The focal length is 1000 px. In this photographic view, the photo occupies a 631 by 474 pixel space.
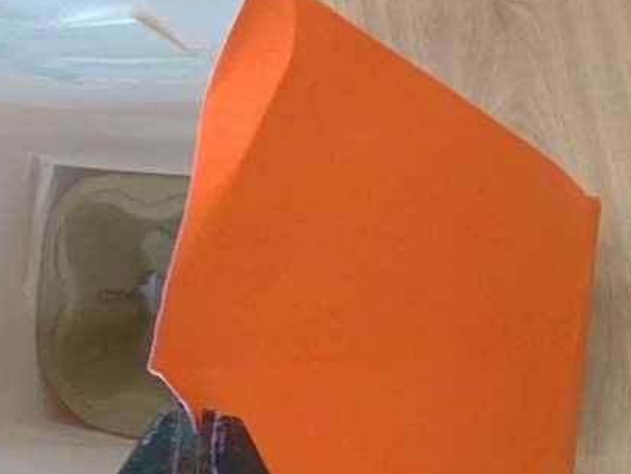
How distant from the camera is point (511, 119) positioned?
1.410ft

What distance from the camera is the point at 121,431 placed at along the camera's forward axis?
1.386 ft

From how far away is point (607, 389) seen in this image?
16.18 inches

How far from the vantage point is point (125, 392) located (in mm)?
417

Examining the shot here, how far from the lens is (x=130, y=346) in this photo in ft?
1.360
